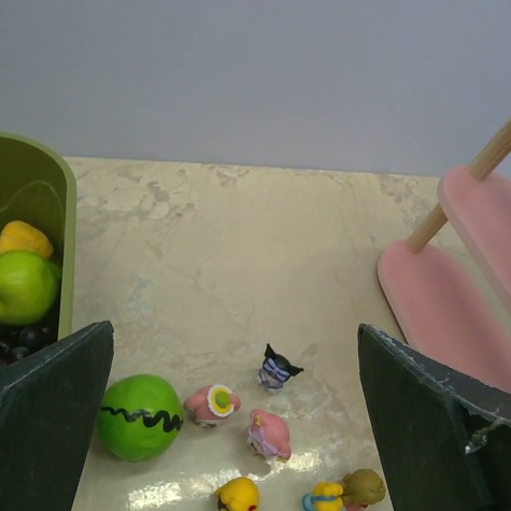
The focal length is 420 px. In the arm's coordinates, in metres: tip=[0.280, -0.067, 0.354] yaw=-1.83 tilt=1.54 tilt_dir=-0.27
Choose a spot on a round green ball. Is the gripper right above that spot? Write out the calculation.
Round green ball: pixel (140, 420)
Going straight down, the gripper lands at: (148, 507)
Gap right in the picture: about -0.023 m
Gap up in the picture: about 0.055 m
Picture right, in the arm's axes = (cos(yaw), sin(yaw)) = (cos(-1.83), sin(-1.83)) = (-0.256, -0.967)
Picture up, in the arm's axes = (-sin(yaw), cos(yaw)) = (0.967, -0.256)
Move = gap right * picture right + gap up * picture up = -0.023 * (-0.256, -0.967) + 0.055 * (0.967, -0.256) = (0.059, 0.008) m
New position = tip + move = (0.280, -0.067) + (0.059, 0.008) = (0.339, -0.059) m
Length of the move = sqrt(0.059^2 + 0.008^2) = 0.060 m
Lined up (within 0.02 m)? 0.060 >= 0.02, so no
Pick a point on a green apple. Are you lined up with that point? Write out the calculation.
Green apple: pixel (16, 284)
Going straight down, the gripper lands at: (148, 507)
Gap right in the picture: about -0.151 m
Gap up in the picture: about 0.147 m
Picture right, in the arm's axes = (cos(yaw), sin(yaw)) = (cos(-1.83), sin(-1.83)) = (-0.256, -0.967)
Picture up, in the arm's axes = (-sin(yaw), cos(yaw)) = (0.967, -0.256)
Move = gap right * picture right + gap up * picture up = -0.151 * (-0.256, -0.967) + 0.147 * (0.967, -0.256) = (0.181, 0.108) m
New position = tip + move = (0.280, -0.067) + (0.181, 0.108) = (0.461, 0.041) m
Length of the move = sqrt(0.181^2 + 0.108^2) = 0.211 m
Lined up (within 0.02 m)? 0.211 >= 0.02, so no
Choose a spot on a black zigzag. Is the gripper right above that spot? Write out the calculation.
Black zigzag: pixel (171, 422)
Going straight down, the gripper lands at: (148, 507)
Gap right in the picture: about 0.006 m
Gap up in the picture: about 0.060 m
Picture right, in the arm's axes = (cos(yaw), sin(yaw)) = (cos(-1.83), sin(-1.83)) = (-0.256, -0.967)
Picture up, in the arm's axes = (-sin(yaw), cos(yaw)) = (0.967, -0.256)
Move = gap right * picture right + gap up * picture up = 0.006 * (-0.256, -0.967) + 0.060 * (0.967, -0.256) = (0.056, -0.021) m
New position = tip + move = (0.280, -0.067) + (0.056, -0.021) = (0.336, -0.088) m
Length of the move = sqrt(0.056^2 + (-0.021)^2) = 0.060 m
Lined up (within 0.02 m)? 0.060 >= 0.02, so no
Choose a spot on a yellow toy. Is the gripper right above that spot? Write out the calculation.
Yellow toy: pixel (239, 495)
Going straight down, the gripper lands at: (148, 507)
Gap right in the picture: about 0.078 m
Gap up in the picture: about 0.004 m
Picture right, in the arm's axes = (cos(yaw), sin(yaw)) = (cos(-1.83), sin(-1.83)) = (-0.256, -0.967)
Picture up, in the arm's axes = (-sin(yaw), cos(yaw)) = (0.967, -0.256)
Move = gap right * picture right + gap up * picture up = 0.078 * (-0.256, -0.967) + 0.004 * (0.967, -0.256) = (-0.016, -0.076) m
New position = tip + move = (0.280, -0.067) + (-0.016, -0.076) = (0.264, -0.143) m
Length of the move = sqrt((-0.016)^2 + (-0.076)^2) = 0.078 m
Lined up (within 0.02 m)? 0.078 >= 0.02, so no
